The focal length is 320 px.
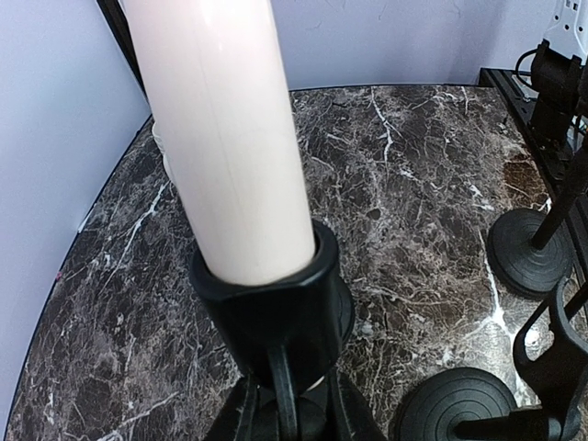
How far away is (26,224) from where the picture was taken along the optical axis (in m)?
0.379

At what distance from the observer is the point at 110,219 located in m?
0.456

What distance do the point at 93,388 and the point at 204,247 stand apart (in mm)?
353

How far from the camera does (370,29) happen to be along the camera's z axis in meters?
0.493

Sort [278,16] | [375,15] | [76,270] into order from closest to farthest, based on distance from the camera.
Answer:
1. [76,270]
2. [375,15]
3. [278,16]

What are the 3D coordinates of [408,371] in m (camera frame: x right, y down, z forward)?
(0.108, 0.133, 0.244)

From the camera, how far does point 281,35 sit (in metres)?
0.536

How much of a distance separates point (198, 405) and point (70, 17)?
2.168 feet

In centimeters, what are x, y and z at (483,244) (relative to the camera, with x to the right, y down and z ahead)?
(21.4, 2.5, 29.6)

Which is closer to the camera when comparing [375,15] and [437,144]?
[437,144]

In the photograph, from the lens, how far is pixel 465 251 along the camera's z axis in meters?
0.298

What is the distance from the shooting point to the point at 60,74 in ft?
1.366

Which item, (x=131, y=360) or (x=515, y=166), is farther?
(x=515, y=166)

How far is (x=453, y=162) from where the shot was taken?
0.372m

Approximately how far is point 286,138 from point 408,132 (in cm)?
41.5

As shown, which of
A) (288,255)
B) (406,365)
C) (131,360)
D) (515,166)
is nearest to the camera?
(288,255)

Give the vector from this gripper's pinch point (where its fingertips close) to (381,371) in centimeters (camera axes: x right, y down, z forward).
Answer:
(8.2, 7.9, 15.8)

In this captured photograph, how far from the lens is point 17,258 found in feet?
1.182

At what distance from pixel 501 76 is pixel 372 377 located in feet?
1.917

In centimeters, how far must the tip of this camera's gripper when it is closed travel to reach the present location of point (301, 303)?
4.0

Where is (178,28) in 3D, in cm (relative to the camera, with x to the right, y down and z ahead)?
(-2.0, -3.5, 4.8)

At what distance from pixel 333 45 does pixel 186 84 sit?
1.912 ft

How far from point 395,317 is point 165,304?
0.251 m

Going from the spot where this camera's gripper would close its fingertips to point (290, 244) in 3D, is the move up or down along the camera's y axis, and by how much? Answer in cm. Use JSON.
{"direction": "up", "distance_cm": 4.9}

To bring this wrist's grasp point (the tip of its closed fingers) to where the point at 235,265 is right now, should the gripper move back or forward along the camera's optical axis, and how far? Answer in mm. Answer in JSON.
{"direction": "back", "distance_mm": 20}

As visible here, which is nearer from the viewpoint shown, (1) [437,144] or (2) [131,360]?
(2) [131,360]

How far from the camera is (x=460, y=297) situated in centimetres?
27.1
